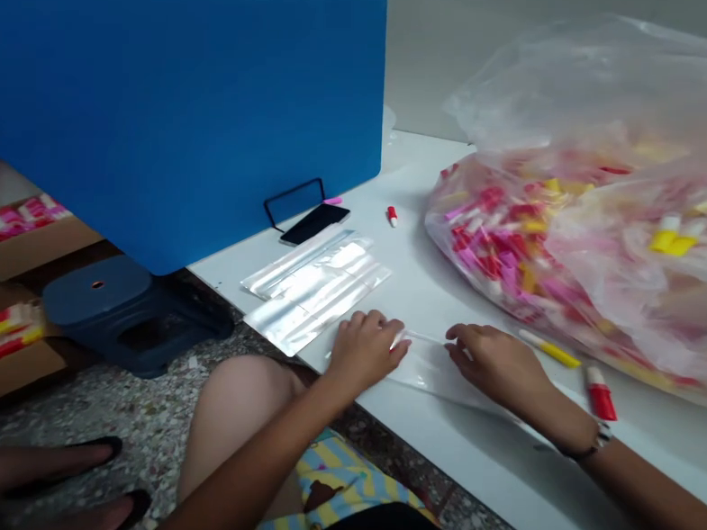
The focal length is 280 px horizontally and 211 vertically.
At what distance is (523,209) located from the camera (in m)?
0.394

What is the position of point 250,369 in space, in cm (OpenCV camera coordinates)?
(-13.5, 18.1, 36.3)

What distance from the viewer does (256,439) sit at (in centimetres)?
26.9

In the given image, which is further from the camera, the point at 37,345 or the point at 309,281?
the point at 37,345

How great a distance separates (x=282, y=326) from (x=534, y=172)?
485 mm

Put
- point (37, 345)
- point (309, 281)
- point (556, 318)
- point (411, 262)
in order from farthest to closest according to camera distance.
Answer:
point (37, 345)
point (411, 262)
point (309, 281)
point (556, 318)

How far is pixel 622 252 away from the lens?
35.2 cm

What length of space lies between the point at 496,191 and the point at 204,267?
20.49 inches

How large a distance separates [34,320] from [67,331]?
0.293 m

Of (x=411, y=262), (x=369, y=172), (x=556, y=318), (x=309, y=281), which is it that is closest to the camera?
(x=556, y=318)

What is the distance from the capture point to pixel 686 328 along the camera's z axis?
0.303m

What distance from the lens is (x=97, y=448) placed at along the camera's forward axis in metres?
0.793

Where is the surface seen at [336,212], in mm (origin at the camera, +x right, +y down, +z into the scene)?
(-39, -152, 619)

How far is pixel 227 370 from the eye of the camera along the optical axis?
1.168 feet

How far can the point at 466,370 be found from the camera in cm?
29.6

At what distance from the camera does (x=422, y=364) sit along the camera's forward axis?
369mm

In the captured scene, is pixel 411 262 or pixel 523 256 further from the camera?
pixel 411 262

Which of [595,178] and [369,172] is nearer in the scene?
[595,178]

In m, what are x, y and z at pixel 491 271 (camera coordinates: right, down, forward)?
(0.187, 0.011, 0.396)

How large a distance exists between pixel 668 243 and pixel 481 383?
0.922 ft

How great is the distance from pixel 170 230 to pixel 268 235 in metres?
0.173

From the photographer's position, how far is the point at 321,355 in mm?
384

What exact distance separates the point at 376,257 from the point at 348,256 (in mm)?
68
